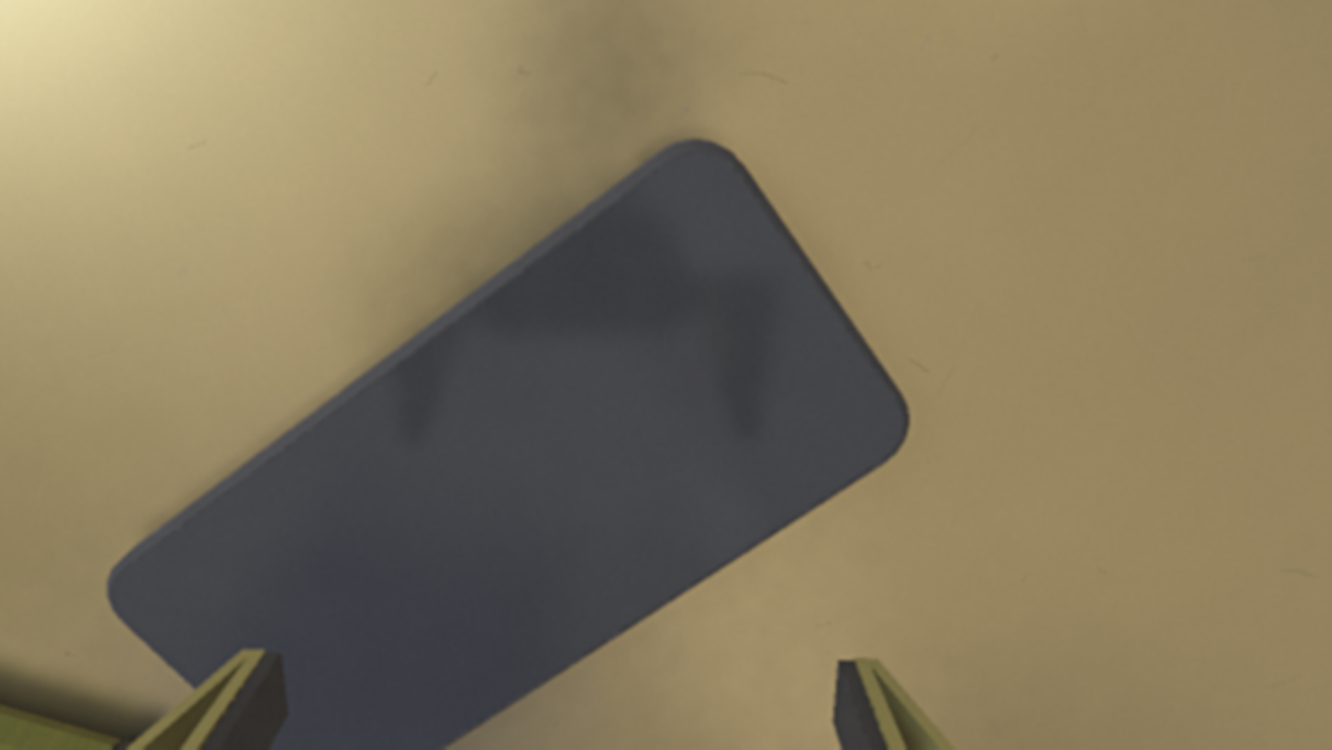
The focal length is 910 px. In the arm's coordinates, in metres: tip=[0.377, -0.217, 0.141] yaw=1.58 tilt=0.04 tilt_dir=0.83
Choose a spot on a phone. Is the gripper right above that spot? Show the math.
Phone: at (528, 469)
Where the gripper would land: (573, 519)
Offset right in the image ≈ -0.008 m
Offset up in the image ≈ 0.011 m
Image right, in the arm's axes = (cos(yaw), sin(yaw)) = (cos(1.58), sin(1.58)) = (-0.009, 1.000)
Image up, in the arm's axes = (-sin(yaw), cos(yaw)) = (-1.000, -0.009)
Move = offset right · image right + offset up · image up = -0.008 · (-0.009, 1.000) + 0.011 · (-1.000, -0.009) = (-0.011, -0.008) m
Target = tip + move = (0.377, -0.217) + (-0.011, -0.008) = (0.366, -0.225) m
Distance to move = √((-0.011)² + (-0.008)²) = 0.014 m
Lined up (within 0.02 m)? 0.014 < 0.02, so yes
